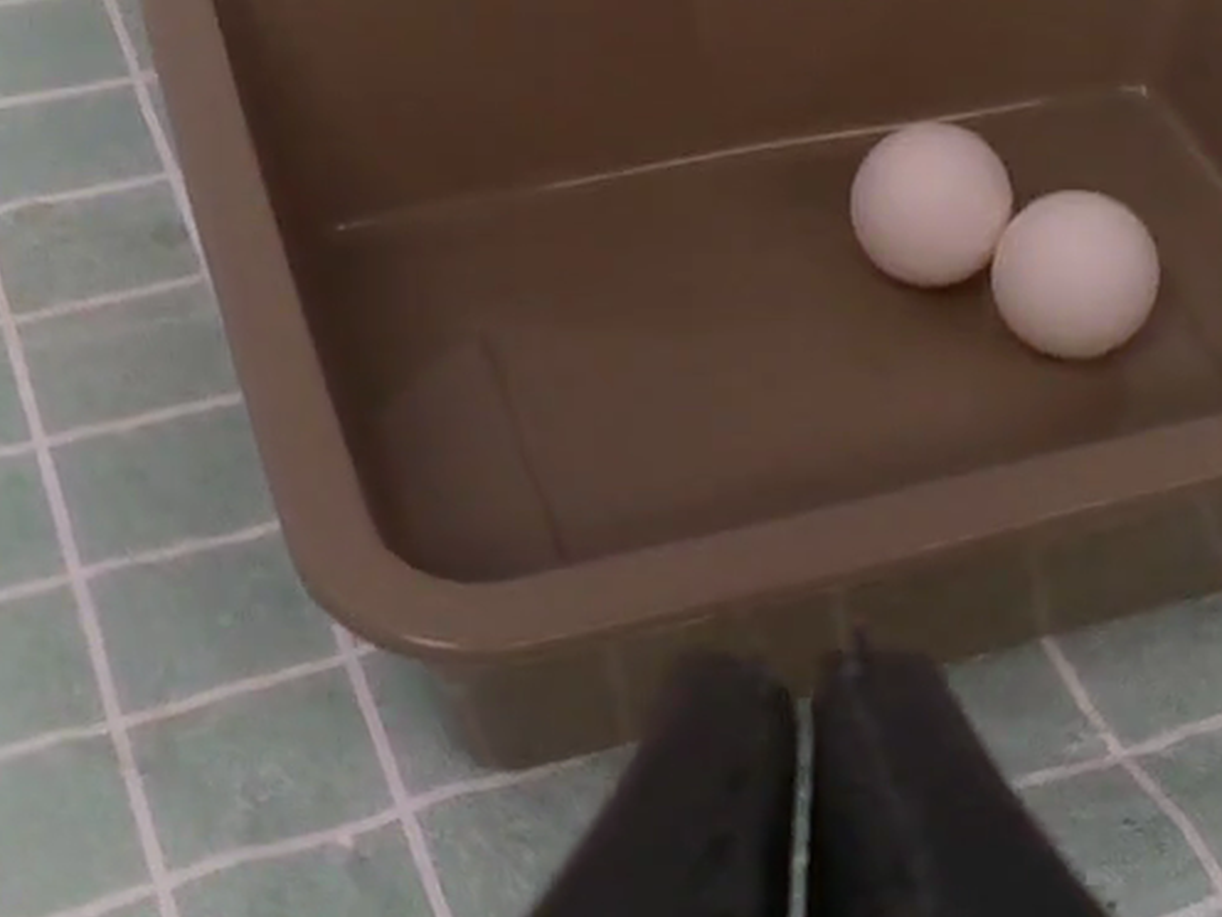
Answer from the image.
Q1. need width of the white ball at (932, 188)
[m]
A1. 0.038m

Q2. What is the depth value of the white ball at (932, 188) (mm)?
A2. 531mm

